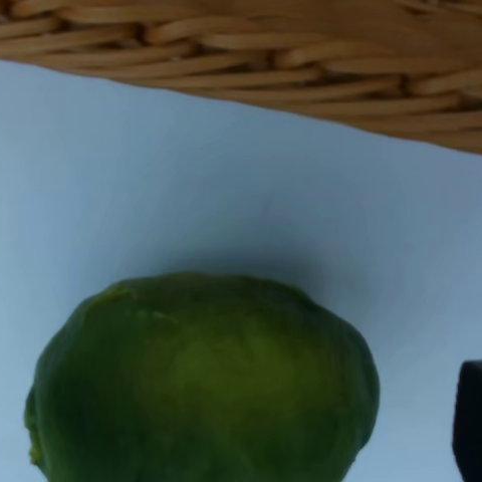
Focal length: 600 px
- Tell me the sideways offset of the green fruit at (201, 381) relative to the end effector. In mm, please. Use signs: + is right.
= -3
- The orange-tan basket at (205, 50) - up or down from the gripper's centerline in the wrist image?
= up
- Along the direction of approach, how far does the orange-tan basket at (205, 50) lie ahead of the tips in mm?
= 29
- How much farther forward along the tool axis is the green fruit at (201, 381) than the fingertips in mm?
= 13
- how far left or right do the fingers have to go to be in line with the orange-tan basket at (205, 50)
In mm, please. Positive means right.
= -2
